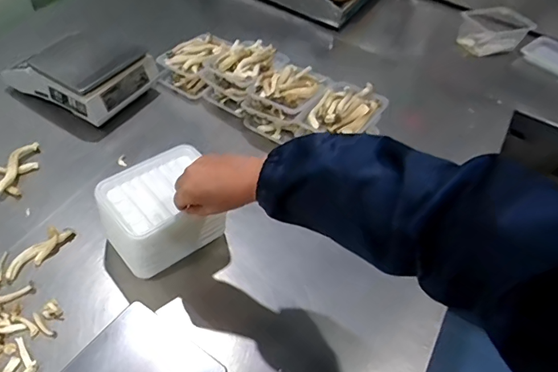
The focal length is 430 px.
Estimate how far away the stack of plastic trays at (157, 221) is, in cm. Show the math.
Opposite edges: (121, 260), (224, 214)
Actual size ≈ 16.3 cm
Size in the image = √((224 − 121)² + (260 − 214)²) = 113 px
Depth = focal length × actual size / size in the image = 430 × 16.3 / 113 = 62.0 cm
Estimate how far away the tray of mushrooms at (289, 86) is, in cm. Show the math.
Opposite edges: (262, 74), (307, 104)
Actual size ≈ 10.1 cm
Size in the image = √((307 − 262)² + (104 − 74)²) = 54 px
Depth = focal length × actual size / size in the image = 430 × 10.1 / 54 = 80.4 cm
